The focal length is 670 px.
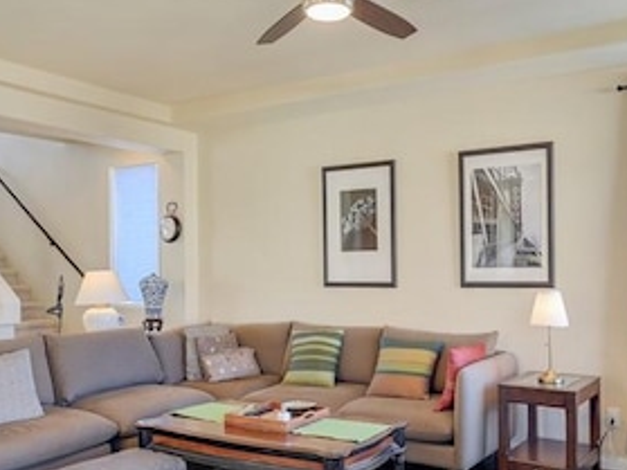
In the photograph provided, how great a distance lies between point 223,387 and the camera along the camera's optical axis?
4.94m

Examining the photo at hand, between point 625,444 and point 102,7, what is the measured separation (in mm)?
4043

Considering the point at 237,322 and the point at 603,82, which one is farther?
the point at 237,322

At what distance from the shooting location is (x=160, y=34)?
4.39 metres

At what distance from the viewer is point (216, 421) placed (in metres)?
3.52

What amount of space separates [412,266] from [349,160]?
102 cm

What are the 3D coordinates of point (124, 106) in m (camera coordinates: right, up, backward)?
(-1.50, 1.00, -5.84)

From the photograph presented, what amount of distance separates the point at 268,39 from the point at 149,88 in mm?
2399

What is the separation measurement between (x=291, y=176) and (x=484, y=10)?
7.95 ft

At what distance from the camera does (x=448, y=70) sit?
179 inches

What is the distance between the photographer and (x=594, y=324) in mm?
4183

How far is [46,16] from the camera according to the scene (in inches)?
164

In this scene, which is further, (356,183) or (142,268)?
(142,268)

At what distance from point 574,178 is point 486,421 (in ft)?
5.62

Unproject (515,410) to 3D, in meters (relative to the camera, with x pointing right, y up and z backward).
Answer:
(1.37, -1.19, -4.27)

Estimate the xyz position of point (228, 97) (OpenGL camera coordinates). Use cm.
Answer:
(-67, 109, -578)

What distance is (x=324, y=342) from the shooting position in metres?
5.01

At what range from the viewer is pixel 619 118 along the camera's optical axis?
13.8 feet

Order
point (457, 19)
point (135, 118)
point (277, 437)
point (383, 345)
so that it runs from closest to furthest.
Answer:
point (277, 437), point (457, 19), point (383, 345), point (135, 118)

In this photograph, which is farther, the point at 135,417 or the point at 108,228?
the point at 108,228

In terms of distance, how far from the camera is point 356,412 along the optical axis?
13.3 feet

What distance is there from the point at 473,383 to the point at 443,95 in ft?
7.27

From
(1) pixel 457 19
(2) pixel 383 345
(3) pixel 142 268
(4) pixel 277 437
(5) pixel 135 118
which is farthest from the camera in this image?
(3) pixel 142 268
